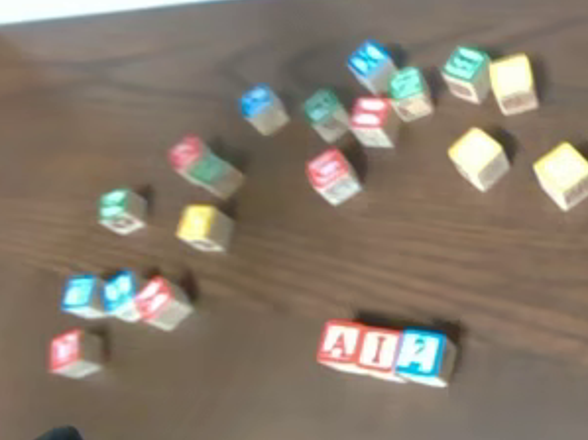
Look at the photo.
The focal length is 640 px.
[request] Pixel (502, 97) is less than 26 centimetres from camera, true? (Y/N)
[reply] N
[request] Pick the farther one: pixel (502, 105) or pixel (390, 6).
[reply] pixel (390, 6)
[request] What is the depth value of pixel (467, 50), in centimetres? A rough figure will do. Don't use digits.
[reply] fifty-one centimetres
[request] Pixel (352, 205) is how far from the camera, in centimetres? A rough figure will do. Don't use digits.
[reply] fifty-four centimetres
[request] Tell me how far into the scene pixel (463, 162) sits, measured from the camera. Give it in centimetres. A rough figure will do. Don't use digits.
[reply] forty-seven centimetres
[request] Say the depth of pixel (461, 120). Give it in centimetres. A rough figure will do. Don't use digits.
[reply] fifty-two centimetres
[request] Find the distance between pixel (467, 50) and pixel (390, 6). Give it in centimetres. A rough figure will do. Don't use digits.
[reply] fourteen centimetres
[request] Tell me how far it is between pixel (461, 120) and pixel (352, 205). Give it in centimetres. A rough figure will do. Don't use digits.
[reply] eleven centimetres
